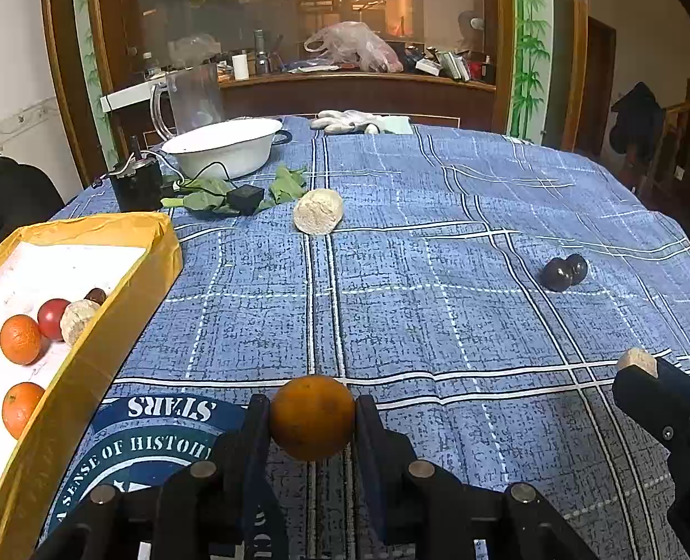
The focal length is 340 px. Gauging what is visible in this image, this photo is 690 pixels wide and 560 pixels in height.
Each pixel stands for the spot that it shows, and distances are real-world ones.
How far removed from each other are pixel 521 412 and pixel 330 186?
280 millimetres

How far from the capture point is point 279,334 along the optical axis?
191 millimetres

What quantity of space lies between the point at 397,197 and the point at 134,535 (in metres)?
0.330

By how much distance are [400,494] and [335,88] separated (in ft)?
3.001

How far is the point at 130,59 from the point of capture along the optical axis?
853mm

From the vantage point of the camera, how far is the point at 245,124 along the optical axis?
0.429 m

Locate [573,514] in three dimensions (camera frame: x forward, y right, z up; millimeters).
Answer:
(103, 109, -101)

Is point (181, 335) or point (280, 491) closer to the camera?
point (280, 491)

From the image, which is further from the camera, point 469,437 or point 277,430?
point 469,437

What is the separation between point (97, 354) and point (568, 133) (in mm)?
1182

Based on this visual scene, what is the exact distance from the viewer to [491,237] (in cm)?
27.8

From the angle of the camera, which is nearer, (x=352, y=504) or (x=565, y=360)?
(x=352, y=504)

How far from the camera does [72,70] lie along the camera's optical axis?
0.806 m

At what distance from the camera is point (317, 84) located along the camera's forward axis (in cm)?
79.1

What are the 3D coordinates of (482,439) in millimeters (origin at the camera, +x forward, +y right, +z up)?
(139, 66, -72)

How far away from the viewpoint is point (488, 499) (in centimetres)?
6.7

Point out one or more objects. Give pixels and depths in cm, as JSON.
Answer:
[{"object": "counter", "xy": [427, 301], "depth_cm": 21.4}, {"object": "orange", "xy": [312, 417], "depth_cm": 10.3}, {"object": "yellow box", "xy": [92, 361], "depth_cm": 13.8}]

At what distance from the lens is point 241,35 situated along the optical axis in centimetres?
87.9
